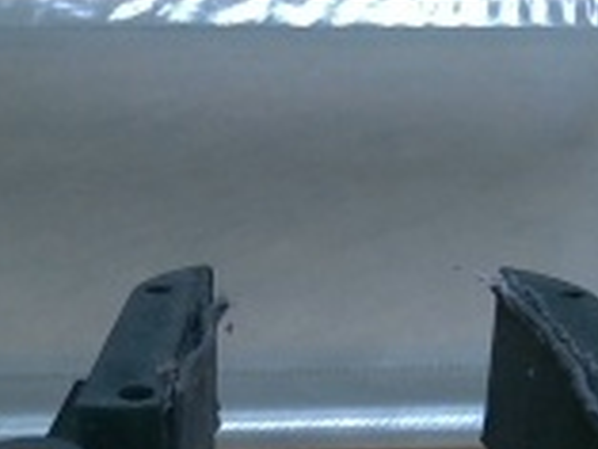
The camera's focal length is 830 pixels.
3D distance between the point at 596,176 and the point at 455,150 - 4.8 centimetres
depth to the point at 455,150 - 29.4 centimetres
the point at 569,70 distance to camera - 35.5 centimetres
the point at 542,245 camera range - 24.9 centimetres
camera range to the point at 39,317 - 21.2 centimetres
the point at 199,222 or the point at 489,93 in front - the point at 199,222
